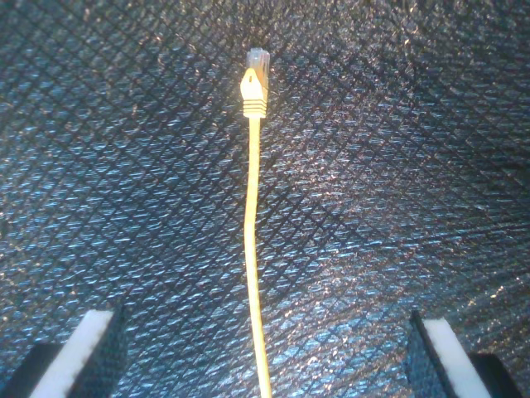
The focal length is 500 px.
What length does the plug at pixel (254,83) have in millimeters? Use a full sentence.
At its longest, the plug at pixel (254,83) measures roughly 40mm.
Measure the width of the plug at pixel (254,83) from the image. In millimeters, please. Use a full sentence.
The true width of the plug at pixel (254,83) is 15mm.
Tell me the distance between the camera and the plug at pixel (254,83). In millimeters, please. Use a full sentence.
The distance from the camera to the plug at pixel (254,83) is 276mm.
